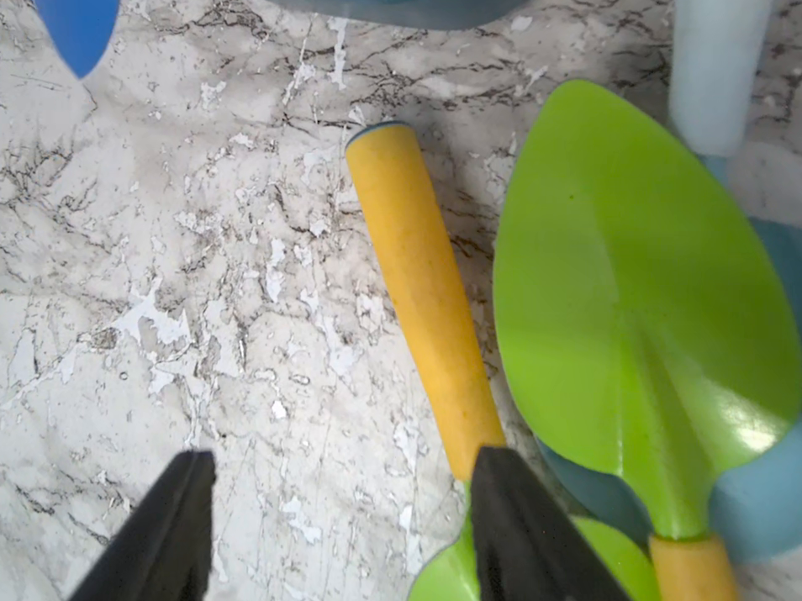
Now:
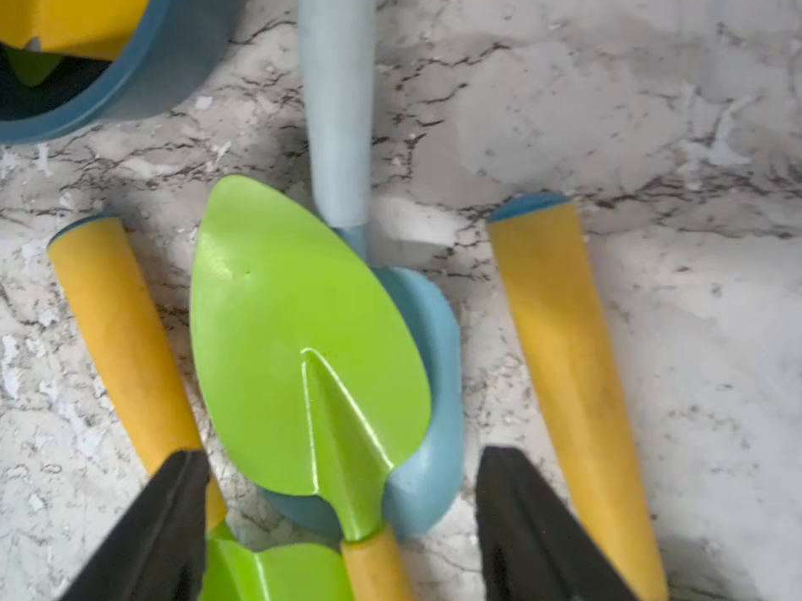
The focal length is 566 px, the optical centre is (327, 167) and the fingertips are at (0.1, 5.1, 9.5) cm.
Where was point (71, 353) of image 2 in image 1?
[337, 266]
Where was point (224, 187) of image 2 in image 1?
[562, 96]
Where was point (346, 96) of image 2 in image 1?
out of view
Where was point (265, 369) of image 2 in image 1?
[575, 312]
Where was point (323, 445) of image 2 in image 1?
[636, 416]
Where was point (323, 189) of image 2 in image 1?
[686, 110]
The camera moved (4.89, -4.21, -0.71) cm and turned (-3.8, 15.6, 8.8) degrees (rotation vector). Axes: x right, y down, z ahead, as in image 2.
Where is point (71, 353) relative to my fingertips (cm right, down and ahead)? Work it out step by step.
In image 1: (337, 266)
Lens distortion: small
With the camera's turn undone = (337, 266) rotated by (3.8, -15.6, -8.8) degrees = (194, 239)
Disparity in x = 194 - 71 = 123 px
Pixels from centre = 194 - 327 = -133 px
Depth = (focal length · move right - pixels from centre · move ahead) / disparity = (566 · 4.89 - (-133) · (-0.71)) / 123 = (2767.74 - 94.43) / 123 = 2673.31 / 123 = 21.7 cm
Right of the camera ≈ -9.9 cm
Down from the camera ≈ 6.7 cm
Offset = (right, down, depth) - fingertips = (-9.9, 6.7, 21.7) - (0.1, 5.1, 9.5) = (-10.0, 1.6, 12.2) cm
Between the fingers? no
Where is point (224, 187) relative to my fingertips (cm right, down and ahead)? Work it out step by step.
In image 1: (562, 96)
Lens distortion: small
With the camera's turn undone = (562, 96) rotated by (3.8, -15.6, -8.8) degrees = (383, 42)
Disparity in x = 383 - 224 = 159 px
Pixels from centre = 383 - 327 = 56 px
Depth = (focal length · move right - pixels from centre · move ahead) / disparity = (566 · 4.89 - 56 · (-0.71)) / 159 = (2767.74 - (-39.76)) / 159 = 2807.5 / 159 = 17.7 cm
Right of the camera = (x - centre x) · depth / focal length = (224 - 327) · 17.7 / 566 = -3.2 cm
Down from the camera = (y - centre y) · depth / focal length = (187 - 167) · 17.7 / 566 = 0.6 cm
Offset = (right, down, depth) - fingertips = (-3.2, 0.6, 17.7) - (0.1, 5.1, 9.5) = (-3.3, -4.5, 8.2) cm
Between the fingers? no
